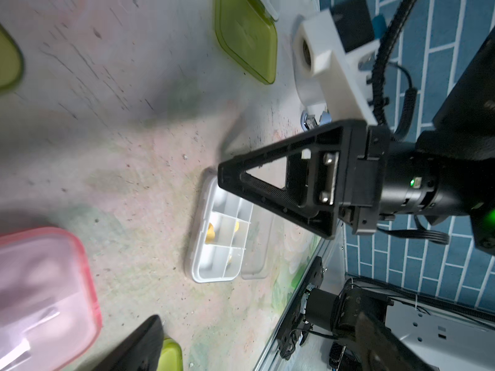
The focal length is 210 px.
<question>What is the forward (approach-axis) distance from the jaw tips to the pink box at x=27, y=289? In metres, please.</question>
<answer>around 0.006 metres</answer>
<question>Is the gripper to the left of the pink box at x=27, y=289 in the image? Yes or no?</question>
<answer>no</answer>
